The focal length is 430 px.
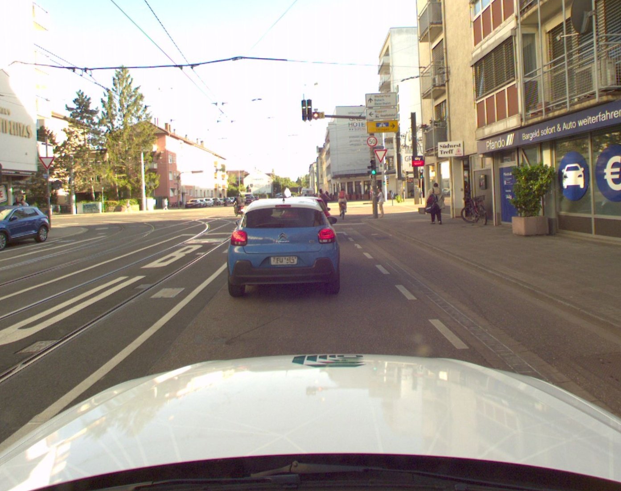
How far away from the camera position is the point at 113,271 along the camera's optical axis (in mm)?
9566

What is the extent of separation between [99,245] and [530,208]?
43.8 ft

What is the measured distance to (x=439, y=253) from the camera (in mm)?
10205

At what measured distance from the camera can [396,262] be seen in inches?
377

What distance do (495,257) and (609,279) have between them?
2.44m

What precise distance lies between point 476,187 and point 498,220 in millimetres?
2265

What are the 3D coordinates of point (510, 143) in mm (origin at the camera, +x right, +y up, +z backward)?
(5828, 2939, -12148)

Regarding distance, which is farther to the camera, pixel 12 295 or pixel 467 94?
pixel 467 94

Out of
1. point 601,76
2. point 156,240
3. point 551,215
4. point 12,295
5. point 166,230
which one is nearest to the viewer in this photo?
point 12,295

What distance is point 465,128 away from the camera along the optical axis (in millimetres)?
16645

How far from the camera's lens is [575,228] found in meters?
10.5

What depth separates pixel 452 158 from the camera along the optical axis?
1830cm

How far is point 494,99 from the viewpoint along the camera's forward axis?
496 inches

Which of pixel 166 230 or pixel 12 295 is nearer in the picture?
pixel 12 295

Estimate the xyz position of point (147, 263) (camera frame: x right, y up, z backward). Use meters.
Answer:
(-3.75, -0.37, -10.23)

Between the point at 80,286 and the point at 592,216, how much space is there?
1085 cm

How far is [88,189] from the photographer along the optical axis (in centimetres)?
6251

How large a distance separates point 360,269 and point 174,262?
4.41m

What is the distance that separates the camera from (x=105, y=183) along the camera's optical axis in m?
68.9

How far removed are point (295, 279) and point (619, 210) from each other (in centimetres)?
718

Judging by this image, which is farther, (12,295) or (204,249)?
(204,249)

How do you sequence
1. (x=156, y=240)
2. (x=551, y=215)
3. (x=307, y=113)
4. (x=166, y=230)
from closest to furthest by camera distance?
(x=551, y=215)
(x=156, y=240)
(x=166, y=230)
(x=307, y=113)

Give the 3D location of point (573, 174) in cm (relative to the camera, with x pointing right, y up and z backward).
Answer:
(648, 173, -1030)
